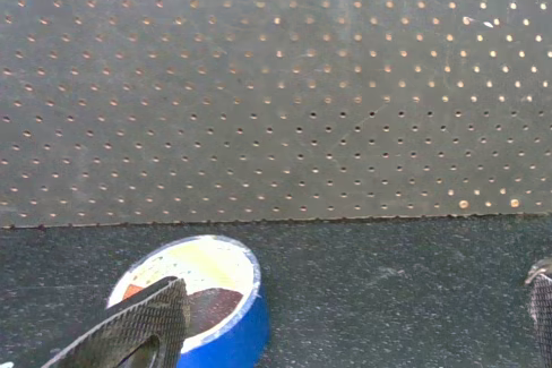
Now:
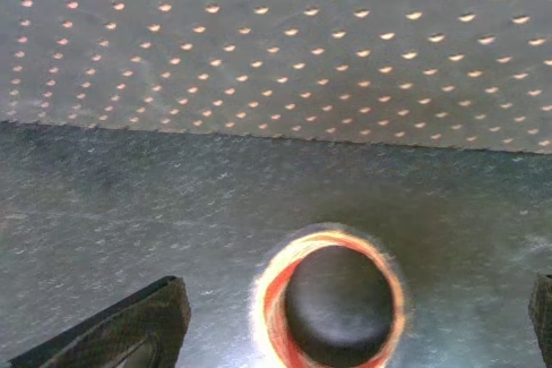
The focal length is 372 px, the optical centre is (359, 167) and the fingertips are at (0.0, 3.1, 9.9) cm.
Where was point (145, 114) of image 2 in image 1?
[66, 206]
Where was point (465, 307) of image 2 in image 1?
[326, 322]
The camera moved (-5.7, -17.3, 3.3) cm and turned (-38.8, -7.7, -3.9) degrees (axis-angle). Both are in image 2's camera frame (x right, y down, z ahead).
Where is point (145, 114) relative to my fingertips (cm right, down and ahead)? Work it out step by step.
In image 1: (66, 206)
Lens distortion: small
Without the rotation = (66, 206) rotated by (38.8, 7.7, 3.9) degrees = (101, -85)
Disparity in y = -85 - 114 = -199 px
Pixels from centre = -85 - 167 = -252 px
Depth = (focal length · move down - pixels from centre · move ahead) / disparity = (372 · (-17.3) - (-252) · 3.3) / (-199) = (-6435.6 - (-831.6)) / (-199) = -5604 / (-199) = 28.2 cm
Right of the camera ≈ -16.4 cm
Down from the camera ≈ -4.0 cm
From the fingertips = (right, down, depth) - fingertips = (-16.4, -4.0, 28.2) - (0.0, 3.1, 9.9) = (-16.4, -7.1, 18.3) cm
Between the fingers? no
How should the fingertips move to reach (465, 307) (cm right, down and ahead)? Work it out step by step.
In image 1: (326, 322)
Lens distortion: small
Without the rotation = (326, 322) rotated by (38.8, 7.7, 3.9) degrees = (377, 58)
Disparity in y = 58 - 307 = -249 px
Pixels from centre = 58 - 167 = -109 px
Depth = (focal length · move down - pixels from centre · move ahead) / disparity = (372 · (-17.3) - (-109) · 3.3) / (-249) = (-6435.6 - (-359.7)) / (-249) = -6075.9 / (-249) = 24.4 cm
Right of the camera = (x - centre x) · depth / focal length = (465 - 359) · 24.4 / 372 = 7.0 cm
Down from the camera = (y - centre y) · depth / focal length = (307 - 167) · 24.4 / 372 = 9.2 cm
From the fingertips = (right, down, depth) - fingertips = (7.0, 9.2, 24.4) - (0.0, 3.1, 9.9) = (7.0, 6.1, 14.5) cm
Between the fingers? no
